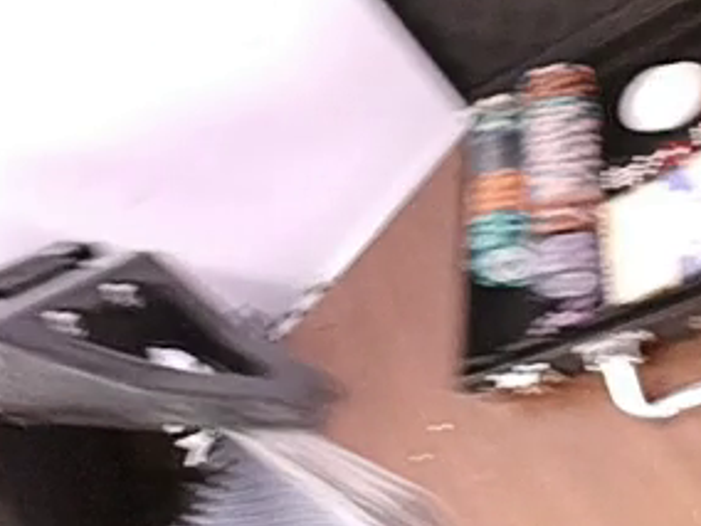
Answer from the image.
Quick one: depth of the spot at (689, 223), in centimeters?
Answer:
Depth: 39.3 centimeters.
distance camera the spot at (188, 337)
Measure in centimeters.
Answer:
The camera is 21.1 centimeters from the spot at (188, 337).
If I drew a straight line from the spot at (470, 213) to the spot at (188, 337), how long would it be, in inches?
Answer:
Roughly 13.0 inches in a straight line.
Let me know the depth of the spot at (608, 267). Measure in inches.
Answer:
About 16.9 inches.
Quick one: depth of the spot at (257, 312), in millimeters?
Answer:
763 millimeters.
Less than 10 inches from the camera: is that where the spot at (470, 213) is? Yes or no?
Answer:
No
